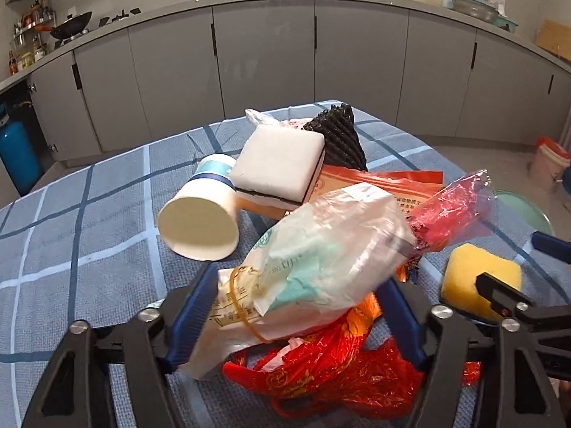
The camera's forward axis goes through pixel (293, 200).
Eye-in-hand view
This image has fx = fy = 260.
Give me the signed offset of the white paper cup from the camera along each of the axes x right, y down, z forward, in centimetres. (-7.3, 2.3, 19.2)
